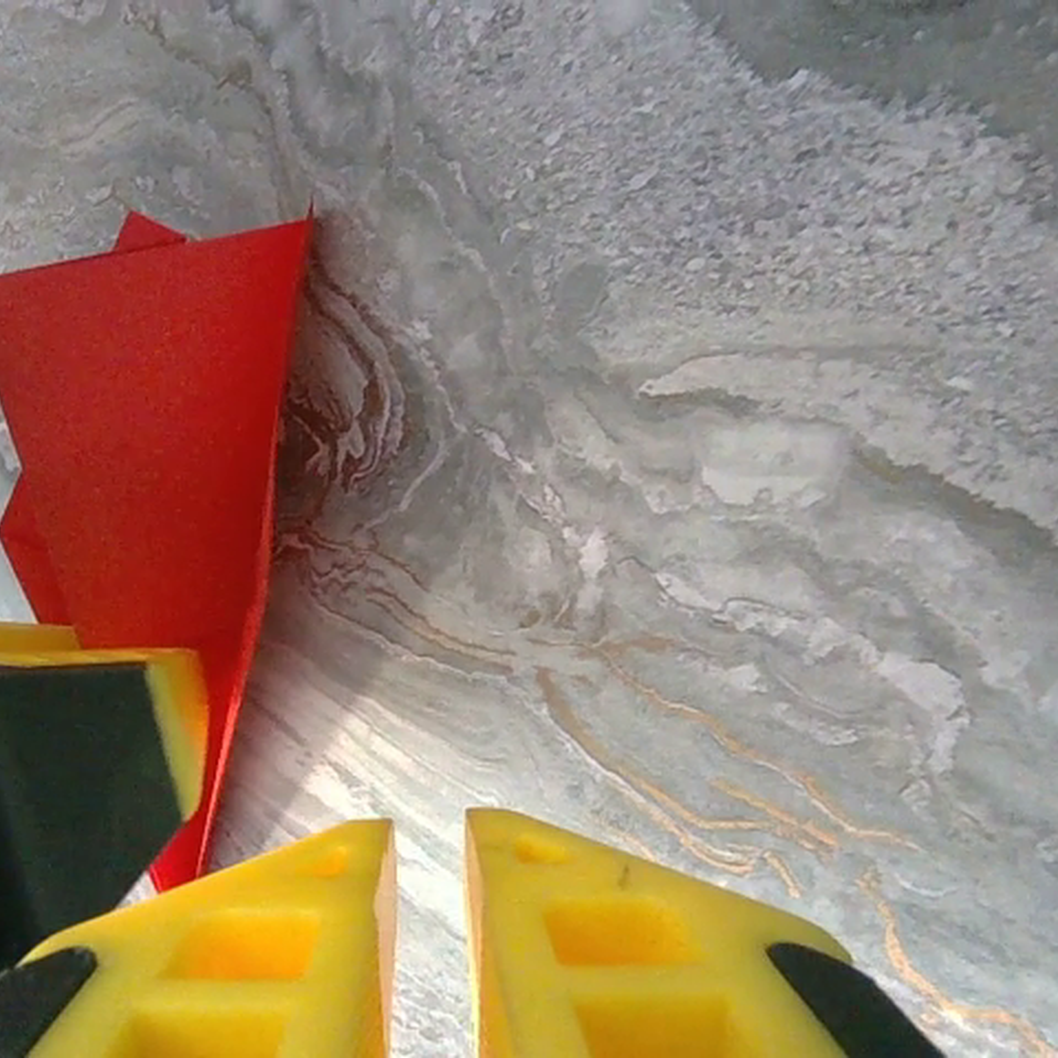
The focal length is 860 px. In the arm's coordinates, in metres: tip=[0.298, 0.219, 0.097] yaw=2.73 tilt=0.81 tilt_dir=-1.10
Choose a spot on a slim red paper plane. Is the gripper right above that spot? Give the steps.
Slim red paper plane: pixel (137, 358)
Going straight down, the gripper lands at: (712, 732)
Gap right in the image ≈ -0.122 m
Gap up in the image ≈ 0.083 m
Image right, in the arm's axes = (cos(yaw), sin(yaw)) = (cos(2.73), sin(2.73)) = (-0.916, 0.400)
Image up, in the arm's axes = (-sin(yaw), cos(yaw)) = (-0.400, -0.916)
Move = gap right × image right + gap up × image up = -0.122 × (-0.916, 0.400) + 0.083 × (-0.400, -0.916) = (0.079, -0.125) m
New position = tip + move = (0.298, 0.219) + (0.079, -0.125) = (0.377, 0.094) m
Distance to move = √(0.079² + (-0.125)²) = 0.148 m
Lined up (within 0.02 m)? 0.148 ≥ 0.02, so no
